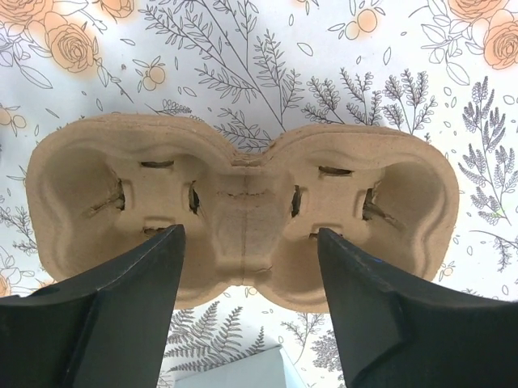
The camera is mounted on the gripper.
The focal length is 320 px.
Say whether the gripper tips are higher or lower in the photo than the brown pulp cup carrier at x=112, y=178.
lower
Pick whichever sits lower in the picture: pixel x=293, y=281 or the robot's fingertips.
pixel x=293, y=281
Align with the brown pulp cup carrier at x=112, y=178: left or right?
left
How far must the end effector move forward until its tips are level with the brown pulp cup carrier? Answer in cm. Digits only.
3.1
